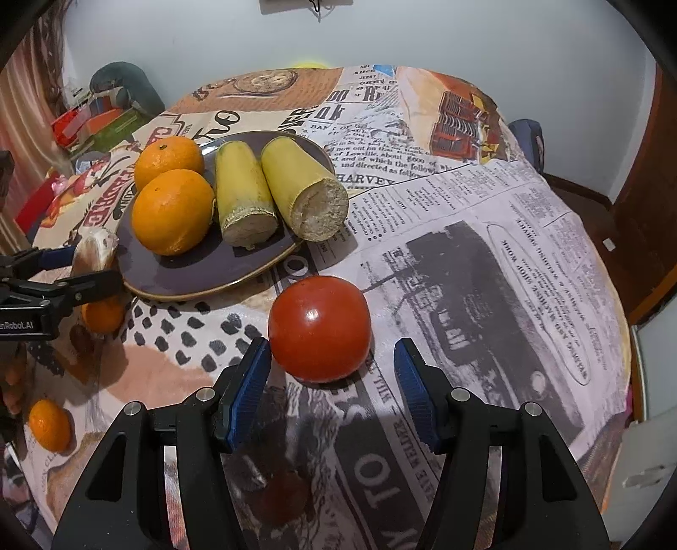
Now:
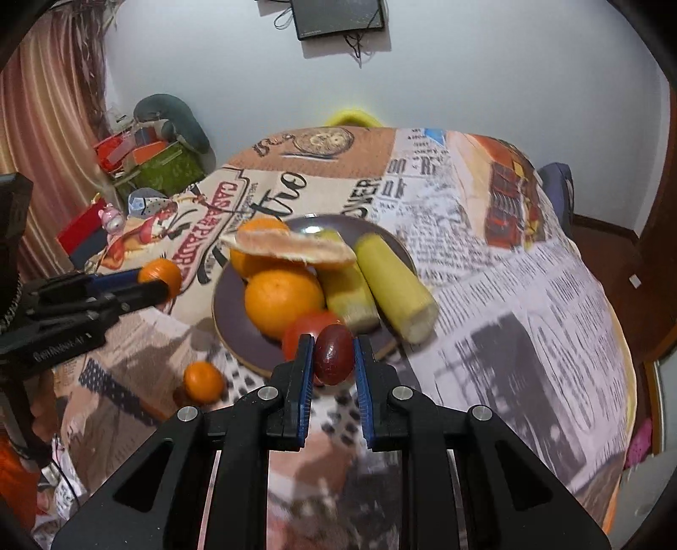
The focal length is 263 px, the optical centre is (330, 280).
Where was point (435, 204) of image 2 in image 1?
[373, 120]
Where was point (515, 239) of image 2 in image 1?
[468, 153]
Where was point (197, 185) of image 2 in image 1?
[132, 134]
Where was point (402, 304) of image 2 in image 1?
[292, 189]
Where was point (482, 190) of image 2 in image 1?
[431, 109]
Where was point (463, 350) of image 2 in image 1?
[395, 261]
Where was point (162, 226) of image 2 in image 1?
[94, 177]
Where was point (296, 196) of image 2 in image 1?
[227, 129]
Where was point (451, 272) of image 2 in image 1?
[382, 176]
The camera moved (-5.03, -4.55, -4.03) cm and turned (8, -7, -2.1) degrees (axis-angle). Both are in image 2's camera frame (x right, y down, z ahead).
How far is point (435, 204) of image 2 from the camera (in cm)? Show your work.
Same point in image 1: (373, 120)
Lens distortion: too large to triangulate
Depth by eye ≈ 31.6 cm
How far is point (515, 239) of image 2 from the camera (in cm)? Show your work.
Same point in image 1: (468, 153)
Lens distortion: too large to triangulate
Depth by eye ≈ 26.0 cm
